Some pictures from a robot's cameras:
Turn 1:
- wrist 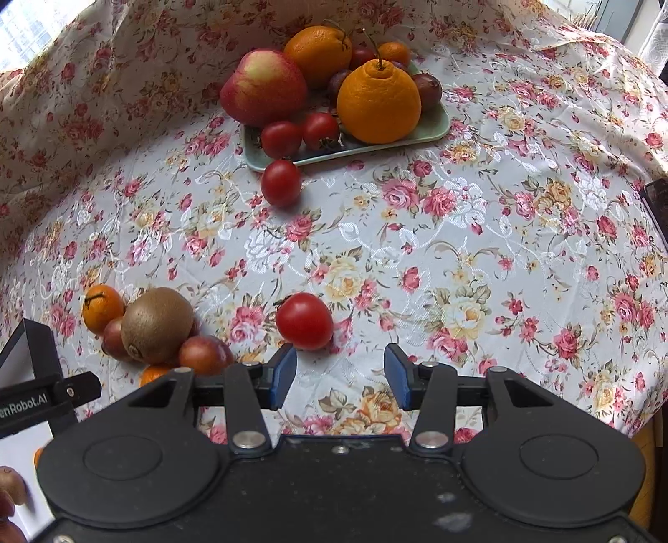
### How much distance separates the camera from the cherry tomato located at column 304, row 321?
17.8 centimeters

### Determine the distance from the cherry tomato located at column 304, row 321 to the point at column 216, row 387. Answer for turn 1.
9.7 centimeters

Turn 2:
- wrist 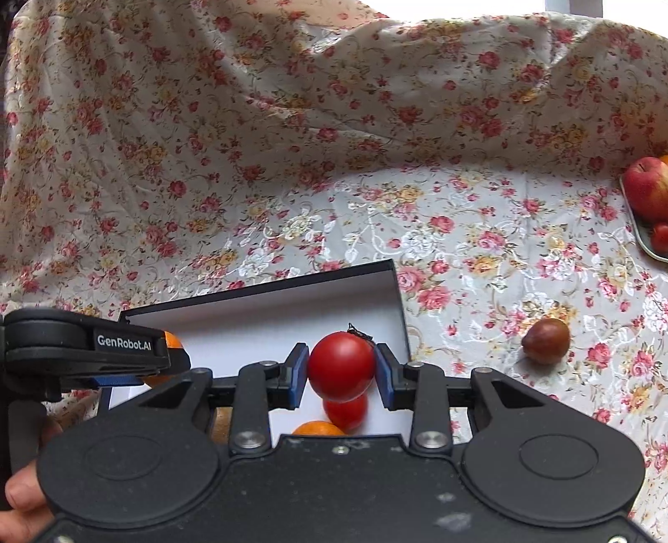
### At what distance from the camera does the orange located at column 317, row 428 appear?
19.2 centimeters

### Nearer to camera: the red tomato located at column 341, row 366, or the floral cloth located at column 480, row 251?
the red tomato

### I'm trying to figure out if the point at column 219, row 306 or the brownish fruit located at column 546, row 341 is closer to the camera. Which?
the brownish fruit located at column 546, row 341

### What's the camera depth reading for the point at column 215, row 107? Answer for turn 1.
28.5 centimeters

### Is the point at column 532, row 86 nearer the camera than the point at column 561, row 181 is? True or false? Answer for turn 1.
false

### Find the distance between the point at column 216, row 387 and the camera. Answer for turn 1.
8.2 centimeters

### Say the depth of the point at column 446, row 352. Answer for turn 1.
18.9 centimeters

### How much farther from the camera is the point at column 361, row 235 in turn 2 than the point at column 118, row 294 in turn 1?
11.5 centimeters

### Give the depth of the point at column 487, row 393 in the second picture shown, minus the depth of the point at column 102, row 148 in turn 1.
-19.9 centimeters

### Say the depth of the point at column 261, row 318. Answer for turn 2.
29.1 centimeters

